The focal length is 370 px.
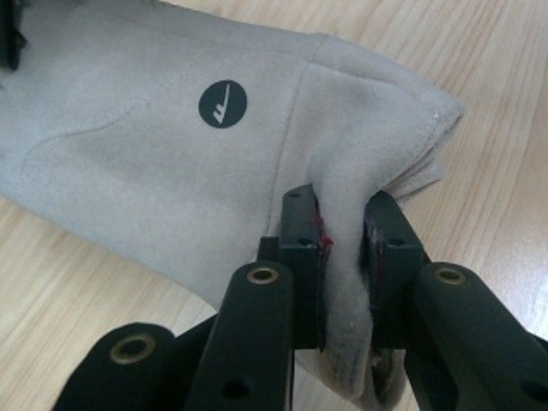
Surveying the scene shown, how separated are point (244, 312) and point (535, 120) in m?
0.173

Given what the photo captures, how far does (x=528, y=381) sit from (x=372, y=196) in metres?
0.061

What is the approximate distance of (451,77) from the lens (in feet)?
0.615

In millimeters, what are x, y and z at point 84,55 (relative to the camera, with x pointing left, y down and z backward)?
(73, -58, -149)

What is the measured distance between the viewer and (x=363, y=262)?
0.292 ft

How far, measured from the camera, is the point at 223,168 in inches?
5.25

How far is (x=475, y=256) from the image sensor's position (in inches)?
6.00

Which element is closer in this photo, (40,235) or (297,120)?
(297,120)

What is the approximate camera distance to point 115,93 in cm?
14.4

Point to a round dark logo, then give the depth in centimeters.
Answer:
[223, 103], 13.3 centimeters

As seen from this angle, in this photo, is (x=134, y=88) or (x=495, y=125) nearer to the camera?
(x=134, y=88)

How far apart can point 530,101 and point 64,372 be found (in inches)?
10.53

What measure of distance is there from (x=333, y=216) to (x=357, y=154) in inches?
0.76

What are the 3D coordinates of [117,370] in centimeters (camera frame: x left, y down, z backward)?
(2.2, 2.3, -5.4)

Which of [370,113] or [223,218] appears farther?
[223,218]

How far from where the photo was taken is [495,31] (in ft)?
0.620

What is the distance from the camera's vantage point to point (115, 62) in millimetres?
146

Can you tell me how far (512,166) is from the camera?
0.527ft
